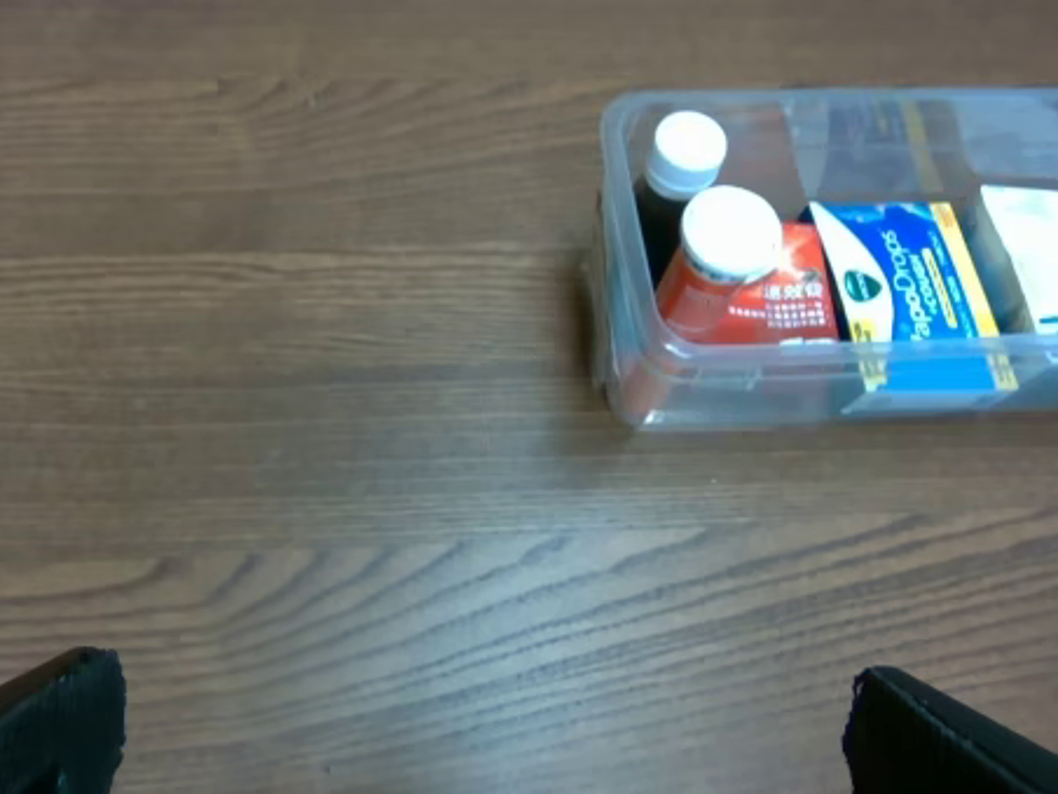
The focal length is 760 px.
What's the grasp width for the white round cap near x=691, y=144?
The true width of the white round cap near x=691, y=144 is 0.027 m.

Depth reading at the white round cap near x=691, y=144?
Looking through the camera, the white round cap near x=691, y=144 is about 0.301 m away.

